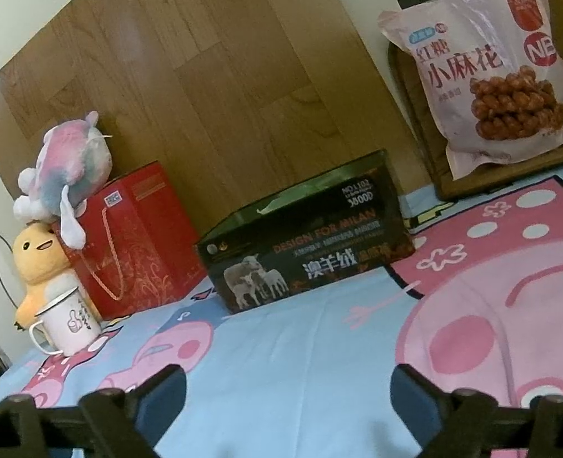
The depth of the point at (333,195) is 354 millimeters.
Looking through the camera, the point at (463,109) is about 447 millimeters away.
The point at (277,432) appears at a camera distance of 227 millimeters.
